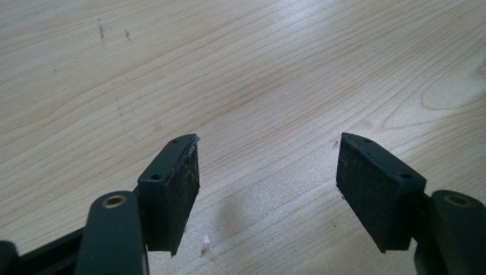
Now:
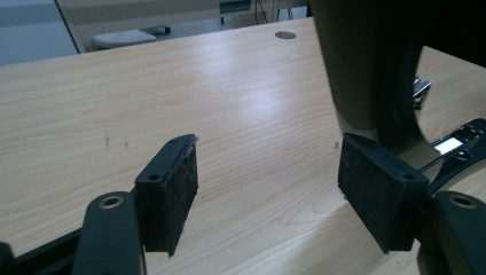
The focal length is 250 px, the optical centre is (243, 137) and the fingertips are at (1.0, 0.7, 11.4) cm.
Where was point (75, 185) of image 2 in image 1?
[69, 93]
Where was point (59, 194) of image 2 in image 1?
[51, 106]
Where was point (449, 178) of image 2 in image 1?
out of view
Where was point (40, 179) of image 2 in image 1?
[27, 90]
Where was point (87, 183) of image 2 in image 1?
[84, 90]
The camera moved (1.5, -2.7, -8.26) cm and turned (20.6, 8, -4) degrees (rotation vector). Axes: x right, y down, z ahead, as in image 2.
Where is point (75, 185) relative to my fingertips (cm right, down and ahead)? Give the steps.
Same point in image 1: (69, 93)
Lens distortion: small
With the camera's turn undone = (69, 93) rotated by (-20.6, -8, 4) degrees = (14, 169)
Parallax in x = 14 - 75 = -61 px
Pixels from centre = 14 - 243 = -229 px
Depth = (focal length * move right - pixels from centre * move ahead) / parallax = (250 * 1.5 - (-229) * (-8.26)) / (-61) = (375 - 1891.54) / (-61) = -1516.54 / (-61) = 24.9 cm
Right of the camera: about -17.0 cm
Down from the camera: about 4.8 cm
Offset = (right, down, depth) - fingertips = (-17.0, 4.8, 24.9) - (1.0, 0.7, 11.4) = (-18.0, 4.1, 13.5) cm
Would closing now pinch that exact spot? no
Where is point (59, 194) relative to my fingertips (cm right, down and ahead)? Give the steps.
Same point in image 1: (51, 106)
Lens distortion: small
With the camera's turn undone = (51, 106) rotated by (-20.6, -8, 4) degrees = (-14, 182)
Parallax in x = -14 - 59 = -73 px
Pixels from centre = -14 - 243 = -257 px
Depth = (focal length * move right - pixels from centre * move ahead) / parallax = (250 * 1.5 - (-257) * (-8.26)) / (-73) = (375 - 2122.82) / (-73) = -1747.82 / (-73) = 23.9 cm
Right of the camera: about -17.9 cm
Down from the camera: about 5.5 cm
Offset = (right, down, depth) - fingertips = (-17.9, 5.5, 23.9) - (1.0, 0.7, 11.4) = (-18.9, 4.8, 12.5) cm
Would closing now pinch that exact spot? no
